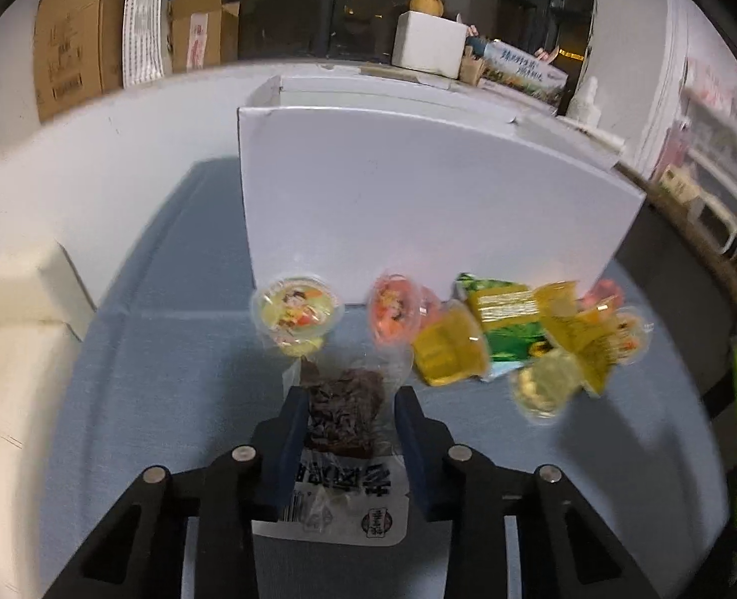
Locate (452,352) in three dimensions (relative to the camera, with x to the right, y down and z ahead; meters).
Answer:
(0.045, 0.027, 0.157)

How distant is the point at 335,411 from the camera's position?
127mm

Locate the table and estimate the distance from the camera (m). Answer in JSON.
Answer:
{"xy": [167, 369], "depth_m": 0.142}

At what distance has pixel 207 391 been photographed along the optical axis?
5.46 inches

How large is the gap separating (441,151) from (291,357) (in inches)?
5.13

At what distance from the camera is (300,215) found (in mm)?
143

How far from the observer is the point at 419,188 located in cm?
14.2

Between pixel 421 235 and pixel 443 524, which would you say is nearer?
pixel 443 524

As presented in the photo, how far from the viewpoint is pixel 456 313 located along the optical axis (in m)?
0.160

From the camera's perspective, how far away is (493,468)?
68 mm

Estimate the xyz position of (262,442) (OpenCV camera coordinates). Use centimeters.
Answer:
(-3.2, 4.3, 8.2)

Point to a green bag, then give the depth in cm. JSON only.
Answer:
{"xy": [508, 319], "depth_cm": 17.7}

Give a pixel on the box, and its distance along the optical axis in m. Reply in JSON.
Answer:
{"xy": [433, 203], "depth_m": 0.150}

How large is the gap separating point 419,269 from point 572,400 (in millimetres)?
138

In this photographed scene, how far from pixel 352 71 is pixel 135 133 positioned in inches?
13.61

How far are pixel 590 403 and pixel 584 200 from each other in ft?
0.450

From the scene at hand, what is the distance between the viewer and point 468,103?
287 mm

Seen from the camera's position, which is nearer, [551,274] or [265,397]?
[265,397]

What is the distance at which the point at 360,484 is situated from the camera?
0.111m

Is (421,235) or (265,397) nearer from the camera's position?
(265,397)
